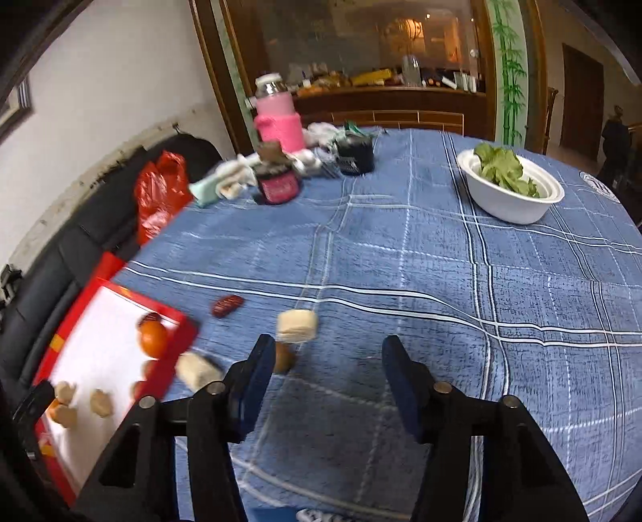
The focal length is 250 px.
The pink bottle at pixel [279, 117] is at a depth of 36.3 cm.
The estimated depth of the red date at pixel [227, 306] from the camera is 21.0 cm.
The distance from the camera to the brown fruit at pixel [284, 357] is 15.7 cm.
A straight line from the pink bottle at pixel [279, 117] to the brown fruit at pixel [284, 357] would be 39.6 cm long.
